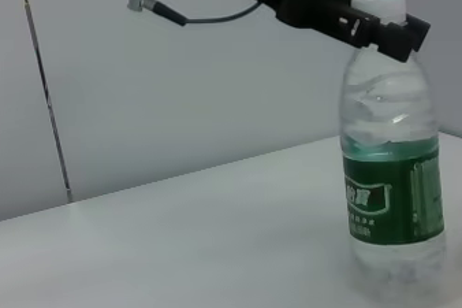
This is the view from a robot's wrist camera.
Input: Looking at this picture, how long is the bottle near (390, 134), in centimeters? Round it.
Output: Approximately 16 centimeters.
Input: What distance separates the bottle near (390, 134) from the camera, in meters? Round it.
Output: Approximately 0.49 meters.
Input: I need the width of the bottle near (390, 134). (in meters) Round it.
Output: Approximately 0.05 meters.
